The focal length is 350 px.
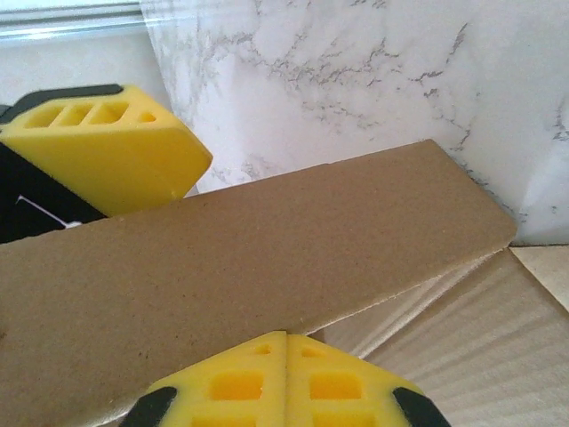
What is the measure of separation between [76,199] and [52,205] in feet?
0.04

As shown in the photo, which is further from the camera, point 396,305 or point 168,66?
point 168,66

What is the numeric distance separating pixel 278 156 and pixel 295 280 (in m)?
0.20

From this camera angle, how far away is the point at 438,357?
7.30 inches

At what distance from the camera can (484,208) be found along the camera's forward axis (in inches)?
4.93

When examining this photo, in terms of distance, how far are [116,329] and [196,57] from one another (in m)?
0.39

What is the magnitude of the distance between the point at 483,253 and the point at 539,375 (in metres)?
0.06

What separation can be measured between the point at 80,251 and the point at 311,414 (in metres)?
0.08

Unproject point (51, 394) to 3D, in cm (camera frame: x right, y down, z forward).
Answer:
(-5.1, 3.9, 7.6)

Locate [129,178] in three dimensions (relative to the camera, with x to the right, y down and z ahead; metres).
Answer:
(-0.049, -0.012, 0.110)

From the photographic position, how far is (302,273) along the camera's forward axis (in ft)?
0.33

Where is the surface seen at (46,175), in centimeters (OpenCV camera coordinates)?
(-7.9, -1.3, 11.5)

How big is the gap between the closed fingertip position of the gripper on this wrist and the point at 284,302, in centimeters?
1.3

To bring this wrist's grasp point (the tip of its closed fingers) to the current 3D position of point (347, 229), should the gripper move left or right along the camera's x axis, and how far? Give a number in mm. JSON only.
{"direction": "right", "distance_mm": 20}

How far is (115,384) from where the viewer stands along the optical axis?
0.256 feet

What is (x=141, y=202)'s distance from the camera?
0.12 metres

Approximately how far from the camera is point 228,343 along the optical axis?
0.09 metres

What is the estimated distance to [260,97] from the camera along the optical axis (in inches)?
11.07

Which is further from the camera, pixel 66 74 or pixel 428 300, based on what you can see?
pixel 66 74

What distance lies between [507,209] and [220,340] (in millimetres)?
111

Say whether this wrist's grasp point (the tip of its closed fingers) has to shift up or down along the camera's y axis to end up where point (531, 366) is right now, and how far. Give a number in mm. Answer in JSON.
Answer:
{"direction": "down", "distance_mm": 24}

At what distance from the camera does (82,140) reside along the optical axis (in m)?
0.10

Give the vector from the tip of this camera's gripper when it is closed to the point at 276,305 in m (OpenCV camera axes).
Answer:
(-0.003, -0.012, 0.002)

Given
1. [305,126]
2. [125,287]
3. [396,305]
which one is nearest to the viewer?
[125,287]

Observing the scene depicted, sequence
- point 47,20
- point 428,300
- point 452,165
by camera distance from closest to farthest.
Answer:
point 452,165 < point 428,300 < point 47,20

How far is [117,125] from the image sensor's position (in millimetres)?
96
